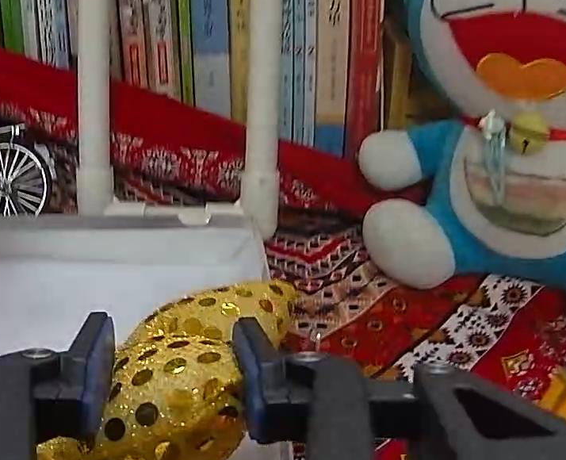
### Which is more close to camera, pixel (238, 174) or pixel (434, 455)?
I'd say pixel (434, 455).

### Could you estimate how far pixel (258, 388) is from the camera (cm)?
The depth is 10.2 centimeters.

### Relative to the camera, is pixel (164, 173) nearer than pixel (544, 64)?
no

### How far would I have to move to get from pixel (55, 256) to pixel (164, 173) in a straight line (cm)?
Roughly 9.6 centimeters.

